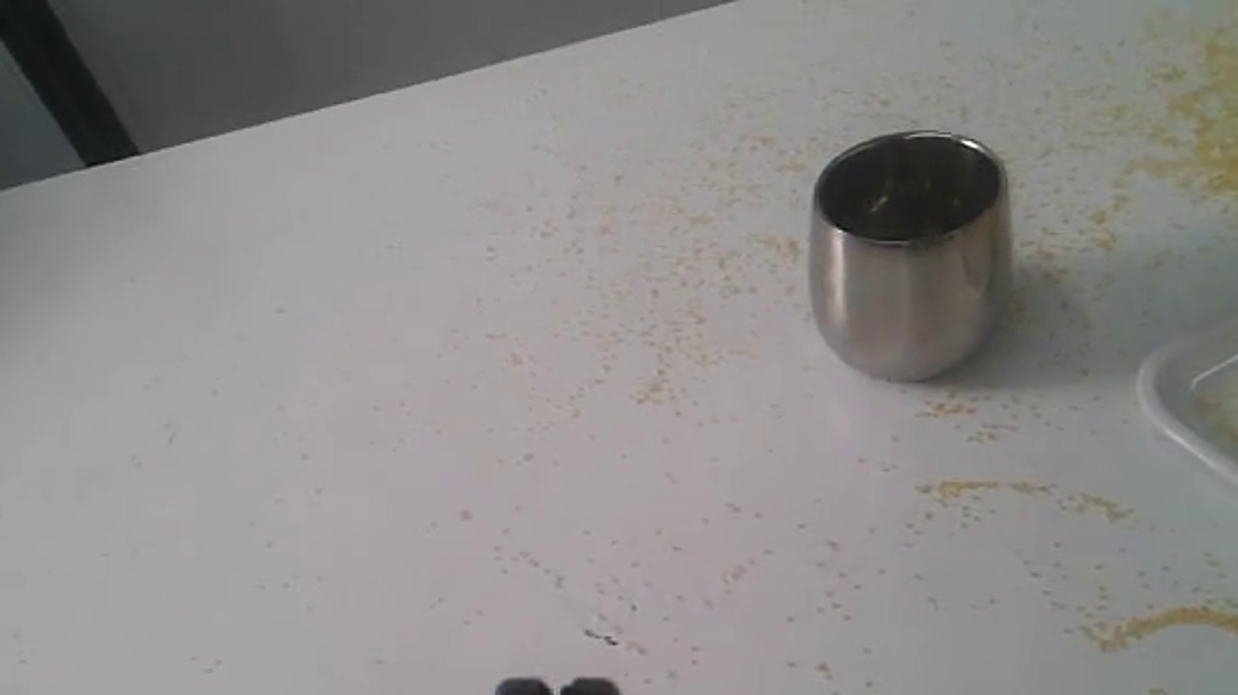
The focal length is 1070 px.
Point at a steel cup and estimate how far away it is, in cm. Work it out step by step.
Location: (911, 255)
Endpoints: (910, 131), (910, 381)
Apparent size = 381 - 131 = 250 px
True size ≈ 9.4 cm
Depth = focal length * true size / apparent size = 1070 * 9.4 / 250 = 40.2 cm
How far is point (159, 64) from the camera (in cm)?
110.1
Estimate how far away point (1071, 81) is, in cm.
53.2
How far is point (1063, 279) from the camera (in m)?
0.447
